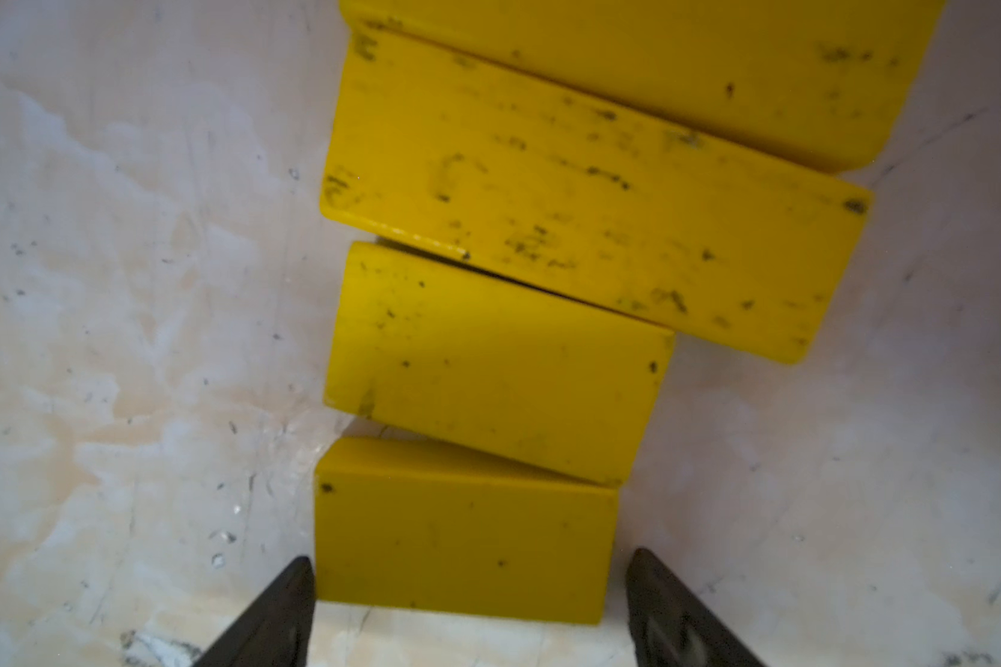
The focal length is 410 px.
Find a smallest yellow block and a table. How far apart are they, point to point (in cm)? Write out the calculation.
Smallest yellow block: at (464, 536), depth ≈ 8.1 cm
Table: at (70, 313), depth ≈ 9.1 cm
Gap in the image plane ≈ 9.9 cm
Depth gap = 9.1 − 8.1 = 1.0 cm
Straight-line distance = √(gap in the image plane² + depth gap²) = √(9.9² + 1.0²) = 10.0 cm
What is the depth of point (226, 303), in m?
0.09
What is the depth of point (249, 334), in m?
0.09
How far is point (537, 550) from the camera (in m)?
0.08
